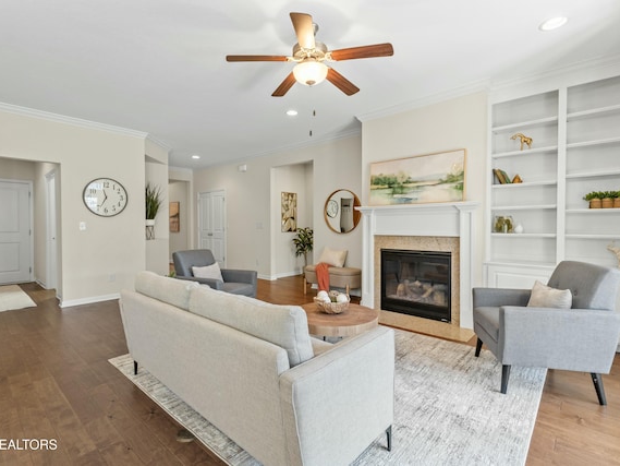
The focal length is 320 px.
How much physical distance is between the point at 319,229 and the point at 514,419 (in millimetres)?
4261

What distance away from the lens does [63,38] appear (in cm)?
255

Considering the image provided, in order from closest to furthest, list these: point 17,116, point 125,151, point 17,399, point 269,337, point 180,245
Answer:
point 269,337 < point 17,399 < point 17,116 < point 125,151 < point 180,245

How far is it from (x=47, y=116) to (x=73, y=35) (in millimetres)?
2418

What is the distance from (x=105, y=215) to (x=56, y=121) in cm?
140

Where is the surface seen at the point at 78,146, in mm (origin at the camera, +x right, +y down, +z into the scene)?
(-3328, -1239, 4607)

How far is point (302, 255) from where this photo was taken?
7.39m

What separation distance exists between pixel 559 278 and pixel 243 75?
3.39 m

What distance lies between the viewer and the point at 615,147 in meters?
3.16

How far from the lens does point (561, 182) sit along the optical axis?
126 inches

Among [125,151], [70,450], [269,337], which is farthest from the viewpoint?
[125,151]

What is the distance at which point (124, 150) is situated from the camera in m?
5.06

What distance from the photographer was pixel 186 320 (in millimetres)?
1762

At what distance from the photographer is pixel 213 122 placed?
4726mm

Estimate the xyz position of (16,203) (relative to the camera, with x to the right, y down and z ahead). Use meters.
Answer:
(-5.77, -0.58, 6.29)

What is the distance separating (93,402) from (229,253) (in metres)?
5.62

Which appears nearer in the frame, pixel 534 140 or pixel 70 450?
pixel 70 450

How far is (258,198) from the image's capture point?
699cm

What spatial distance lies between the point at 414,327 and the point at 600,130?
107 inches

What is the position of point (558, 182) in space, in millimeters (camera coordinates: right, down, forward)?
(2470, -498, 3225)

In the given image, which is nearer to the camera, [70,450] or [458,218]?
[70,450]

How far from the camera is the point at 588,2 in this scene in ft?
7.36
